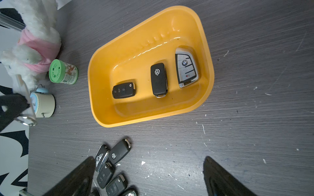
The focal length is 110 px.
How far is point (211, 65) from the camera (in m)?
0.151
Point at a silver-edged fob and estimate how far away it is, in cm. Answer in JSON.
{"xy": [186, 67], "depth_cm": 21.1}
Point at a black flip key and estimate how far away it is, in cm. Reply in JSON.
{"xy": [124, 90], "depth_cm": 26.5}
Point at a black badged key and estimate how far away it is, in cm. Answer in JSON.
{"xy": [159, 79], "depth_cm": 23.1}
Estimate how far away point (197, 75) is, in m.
0.202
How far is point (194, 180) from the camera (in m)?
0.212
